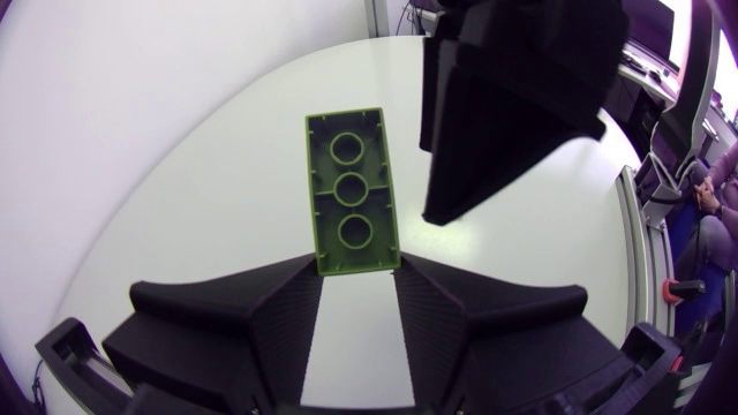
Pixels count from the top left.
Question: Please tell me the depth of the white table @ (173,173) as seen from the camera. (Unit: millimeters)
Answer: It's roughly 439 mm from the lens.

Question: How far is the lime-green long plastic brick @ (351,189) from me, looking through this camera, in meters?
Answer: That's 0.10 m.

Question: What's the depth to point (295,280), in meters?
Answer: It's 0.07 m away.

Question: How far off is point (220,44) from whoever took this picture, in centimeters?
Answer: I'd say 54 cm.

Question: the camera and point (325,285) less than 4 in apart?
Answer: Nope

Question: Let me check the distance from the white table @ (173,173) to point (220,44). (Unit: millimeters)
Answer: Straight line: 356 mm.

